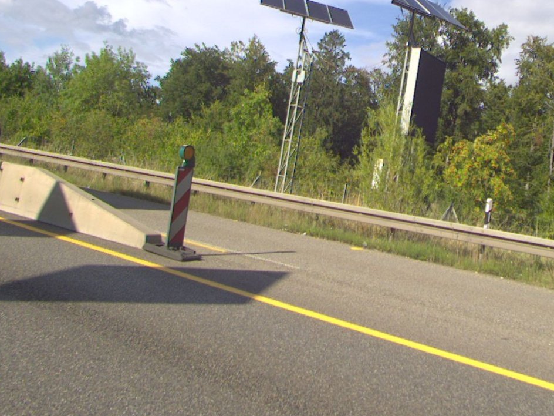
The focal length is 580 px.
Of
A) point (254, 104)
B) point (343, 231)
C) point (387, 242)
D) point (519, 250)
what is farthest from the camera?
point (254, 104)

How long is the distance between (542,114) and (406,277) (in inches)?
2042

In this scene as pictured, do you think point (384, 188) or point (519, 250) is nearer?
point (519, 250)

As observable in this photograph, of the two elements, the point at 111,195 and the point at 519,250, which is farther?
the point at 111,195

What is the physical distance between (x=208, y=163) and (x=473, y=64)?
47815mm

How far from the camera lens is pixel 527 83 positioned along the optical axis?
2480 inches

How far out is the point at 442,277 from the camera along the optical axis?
29.5ft

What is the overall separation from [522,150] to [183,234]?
5325 centimetres

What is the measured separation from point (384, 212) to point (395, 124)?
1890 mm

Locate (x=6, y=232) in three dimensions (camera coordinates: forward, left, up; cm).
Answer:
(889, 371, -31)

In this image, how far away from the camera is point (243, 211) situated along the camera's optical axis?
46.2 feet

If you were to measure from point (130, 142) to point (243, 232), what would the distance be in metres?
27.9

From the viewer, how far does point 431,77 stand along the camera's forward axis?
1382cm

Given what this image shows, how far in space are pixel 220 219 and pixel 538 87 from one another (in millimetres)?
59228

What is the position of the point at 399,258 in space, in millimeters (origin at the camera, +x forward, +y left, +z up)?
(10599, -2280, -900)

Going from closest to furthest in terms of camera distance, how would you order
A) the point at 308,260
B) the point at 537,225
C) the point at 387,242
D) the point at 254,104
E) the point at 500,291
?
the point at 500,291 < the point at 308,260 < the point at 387,242 < the point at 537,225 < the point at 254,104

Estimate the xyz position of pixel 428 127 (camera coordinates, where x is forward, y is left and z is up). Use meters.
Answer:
(14.05, -3.80, 1.94)

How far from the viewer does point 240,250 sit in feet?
31.6

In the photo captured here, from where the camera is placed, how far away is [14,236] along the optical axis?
8.57 meters

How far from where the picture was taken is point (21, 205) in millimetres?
10532

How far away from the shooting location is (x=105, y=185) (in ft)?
57.6

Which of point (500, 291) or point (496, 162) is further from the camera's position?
point (496, 162)

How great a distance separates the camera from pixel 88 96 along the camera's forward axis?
54.9 metres
